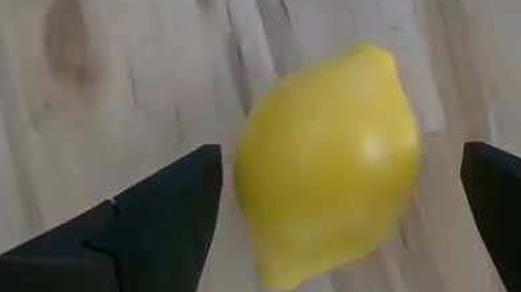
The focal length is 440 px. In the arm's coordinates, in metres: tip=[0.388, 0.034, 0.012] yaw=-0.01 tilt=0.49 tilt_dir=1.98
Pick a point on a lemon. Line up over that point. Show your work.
Lemon: pixel (327, 164)
Where the gripper would land: (351, 157)
Error right in the picture ≈ -0.004 m
Error up in the picture ≈ -0.001 m
Picture right, in the arm's axes = (cos(yaw), sin(yaw)) = (cos(-0.01), sin(-0.01)) = (1.000, -0.010)
Picture up, in the arm's axes = (-sin(yaw), cos(yaw)) = (0.010, 1.000)
Move = error right × picture right + error up × picture up = -0.004 × (1.000, -0.010) + (-0.001) × (0.010, 1.000) = (-0.004, -0.001) m
Target = tip + move = (0.388, 0.034) + (-0.004, -0.001) = (0.384, 0.033) m
Distance to move = √((-0.004)² + (-0.001)²) = 0.004 m
Already lined up (within 0.02 m)? 0.004 < 0.02, so yes
